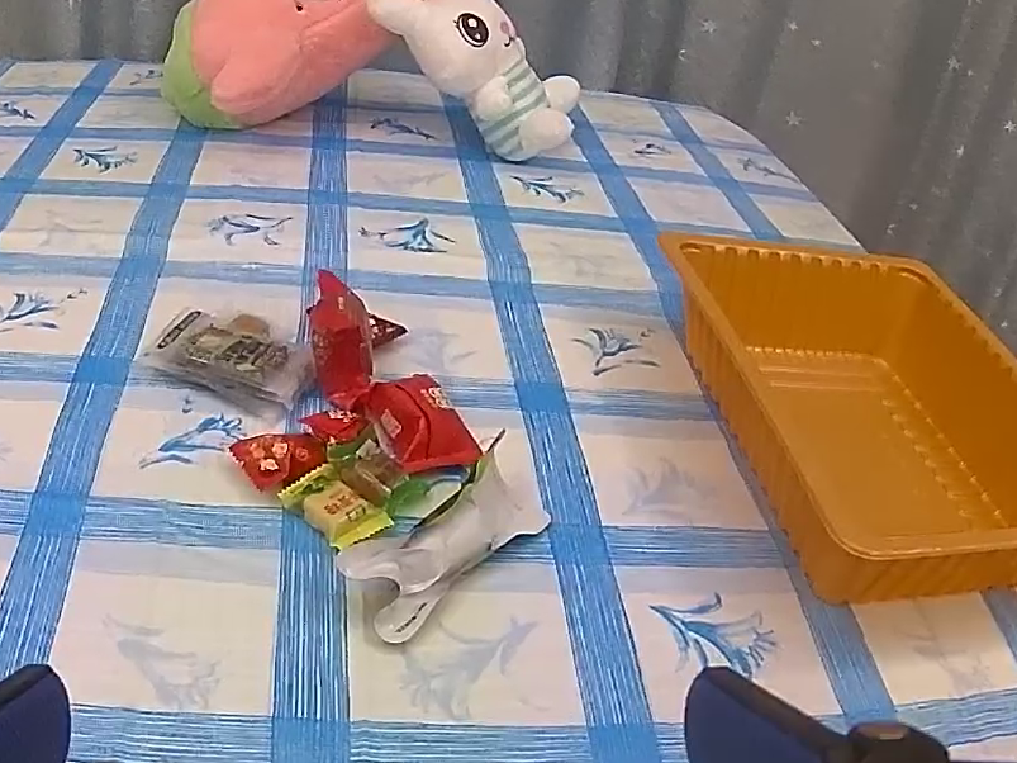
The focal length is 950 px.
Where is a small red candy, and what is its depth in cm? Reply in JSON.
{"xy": [414, 417], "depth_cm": 45.7}
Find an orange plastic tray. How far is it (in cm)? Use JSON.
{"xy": [913, 463], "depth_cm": 50.4}
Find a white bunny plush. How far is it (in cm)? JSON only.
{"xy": [464, 39], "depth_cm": 68.7}
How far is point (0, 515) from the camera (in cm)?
40.6
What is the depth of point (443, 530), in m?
0.397
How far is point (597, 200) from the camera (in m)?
0.725
